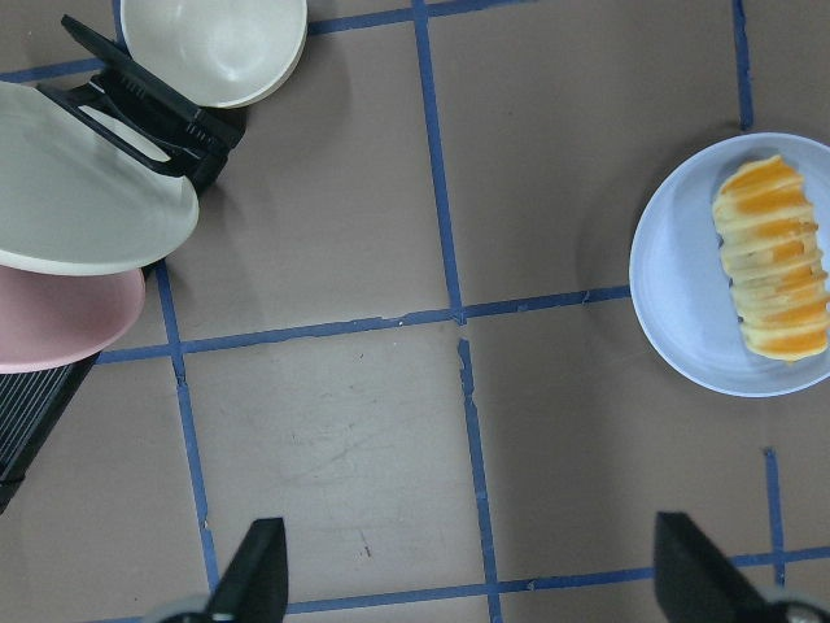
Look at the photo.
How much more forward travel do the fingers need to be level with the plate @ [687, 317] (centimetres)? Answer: 32.6
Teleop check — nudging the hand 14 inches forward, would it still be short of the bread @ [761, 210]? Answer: No
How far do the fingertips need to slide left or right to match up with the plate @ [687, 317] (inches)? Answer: 7.9 right
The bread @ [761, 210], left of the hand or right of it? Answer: right
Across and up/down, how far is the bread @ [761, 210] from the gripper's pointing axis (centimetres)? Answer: 23.1 right, 10.0 up
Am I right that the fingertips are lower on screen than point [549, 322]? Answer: Yes
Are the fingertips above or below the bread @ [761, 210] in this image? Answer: Below
